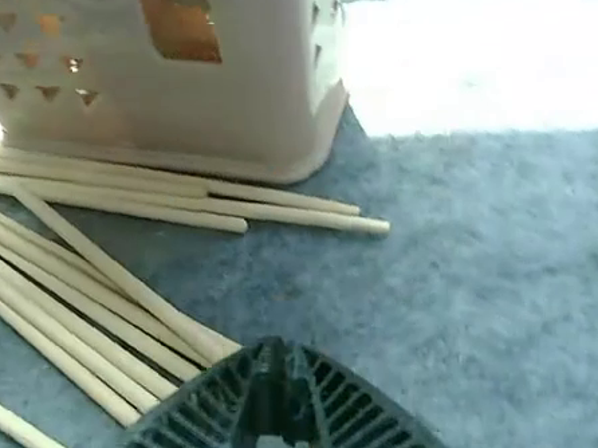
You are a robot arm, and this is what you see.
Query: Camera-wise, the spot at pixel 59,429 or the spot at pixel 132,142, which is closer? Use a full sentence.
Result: Weighing the spot at pixel 59,429 against the spot at pixel 132,142 for camera distance, the nearer is the spot at pixel 59,429.
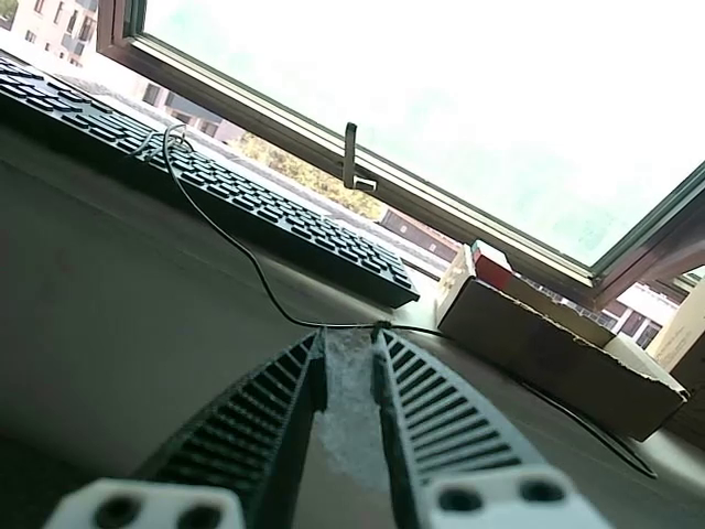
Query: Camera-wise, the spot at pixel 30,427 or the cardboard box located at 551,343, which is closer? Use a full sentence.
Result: Weighing the spot at pixel 30,427 against the cardboard box located at 551,343 for camera distance, the nearer is the cardboard box located at 551,343.
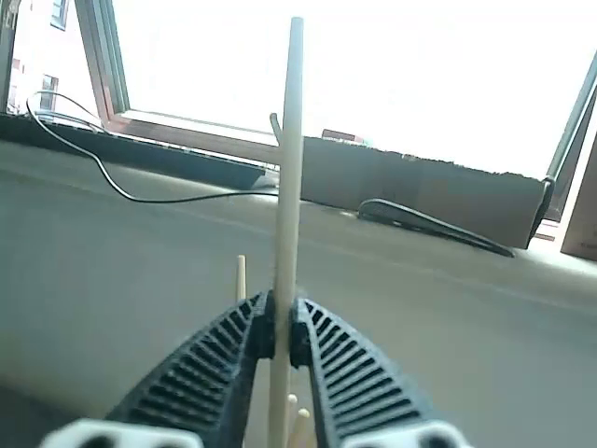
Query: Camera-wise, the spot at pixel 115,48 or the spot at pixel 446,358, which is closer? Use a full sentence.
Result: Weighing the spot at pixel 115,48 against the spot at pixel 446,358 for camera distance, the nearer is the spot at pixel 446,358.
